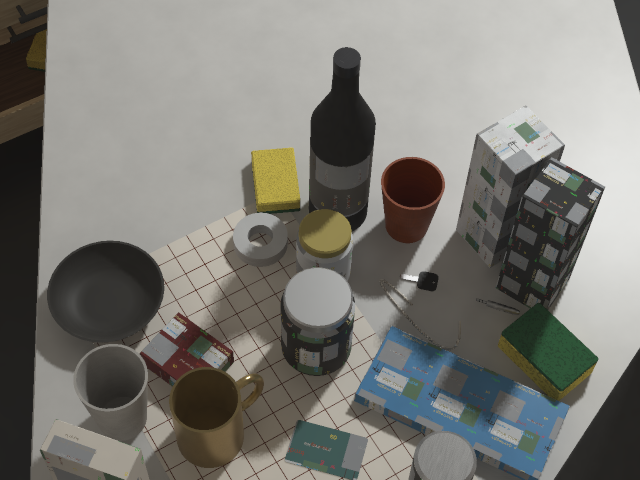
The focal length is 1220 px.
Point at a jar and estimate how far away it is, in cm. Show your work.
Position in the image: (324, 242)
Opposite edges: (322, 267), (327, 209)
Apparent span = sqrt((327 - 322)**2 + (267 - 209)**2) = 58 px
Actual span ~ 7.0 cm
Depth = focal length * actual span / apparent span = 1220 * 7.0 / 58 = 147.2 cm
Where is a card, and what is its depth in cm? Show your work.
Position in the image: (326, 450)
Opposite edges: (291, 440), (362, 459)
Apparent span = sqrt((362 - 291)**2 + (459 - 440)**2) = 73 px
Actual span ~ 8.5 cm
Depth = focal length * actual span / apparent span = 1220 * 8.5 / 73 = 142.1 cm
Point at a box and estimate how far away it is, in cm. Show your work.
Position in the image: (462, 403)
Opposite edges: (371, 364), (552, 445)
Apparent span = sqrt((552 - 371)**2 + (445 - 364)**2) = 198 px
Actual span ~ 22.7 cm
Depth = focal length * actual span / apparent span = 1220 * 22.7 / 198 = 139.9 cm
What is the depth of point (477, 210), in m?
1.489
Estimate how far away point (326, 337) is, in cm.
136.9
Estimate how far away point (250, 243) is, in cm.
153.0
